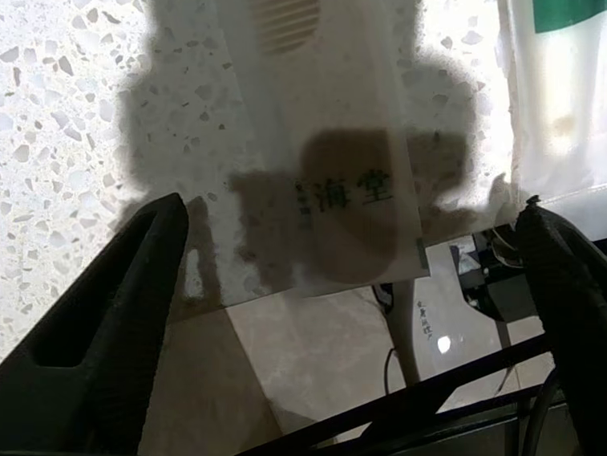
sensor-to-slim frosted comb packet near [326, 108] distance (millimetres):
132
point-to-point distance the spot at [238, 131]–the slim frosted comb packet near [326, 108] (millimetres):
24
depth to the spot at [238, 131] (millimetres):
137
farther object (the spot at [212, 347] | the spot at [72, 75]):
spot at [212, 347]
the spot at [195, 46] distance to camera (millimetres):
130
